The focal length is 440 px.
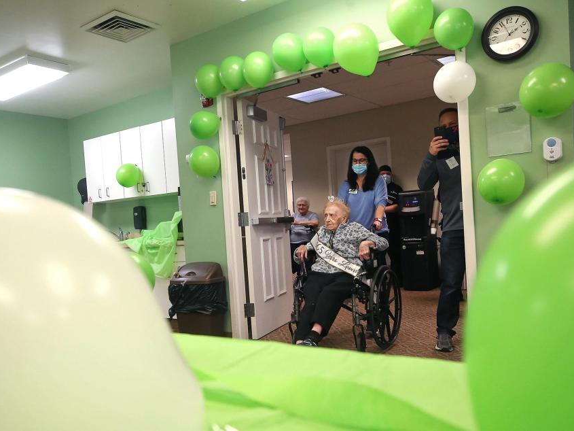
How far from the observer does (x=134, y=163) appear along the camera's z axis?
5.19m

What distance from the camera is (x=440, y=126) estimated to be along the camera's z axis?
2944 mm

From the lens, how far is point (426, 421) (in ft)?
2.25

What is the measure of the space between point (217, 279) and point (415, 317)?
1.80m

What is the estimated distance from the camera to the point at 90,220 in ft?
2.04

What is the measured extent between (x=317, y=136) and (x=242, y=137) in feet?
13.9

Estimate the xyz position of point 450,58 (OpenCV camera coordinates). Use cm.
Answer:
(183, -176, 491)

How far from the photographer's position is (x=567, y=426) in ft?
1.26

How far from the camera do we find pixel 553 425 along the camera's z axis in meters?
0.39

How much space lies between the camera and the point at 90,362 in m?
0.51

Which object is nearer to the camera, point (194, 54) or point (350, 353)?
point (350, 353)

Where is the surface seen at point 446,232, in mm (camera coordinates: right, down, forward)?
(1037, 108, 2843)

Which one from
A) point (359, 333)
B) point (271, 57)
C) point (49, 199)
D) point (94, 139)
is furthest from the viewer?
point (94, 139)

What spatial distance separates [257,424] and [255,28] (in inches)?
124

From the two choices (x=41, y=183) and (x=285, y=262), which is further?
(x=41, y=183)

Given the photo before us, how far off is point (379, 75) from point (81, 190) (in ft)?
13.7

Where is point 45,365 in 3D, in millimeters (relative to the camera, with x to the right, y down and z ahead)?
(-263, 163, 487)

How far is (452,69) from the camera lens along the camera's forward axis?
7.80 feet

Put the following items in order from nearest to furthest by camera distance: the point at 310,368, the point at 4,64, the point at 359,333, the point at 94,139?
the point at 310,368 < the point at 359,333 < the point at 4,64 < the point at 94,139

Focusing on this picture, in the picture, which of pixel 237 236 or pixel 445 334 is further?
pixel 237 236

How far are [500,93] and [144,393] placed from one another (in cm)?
254

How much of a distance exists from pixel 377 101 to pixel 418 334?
413 centimetres

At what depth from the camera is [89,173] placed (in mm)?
5711
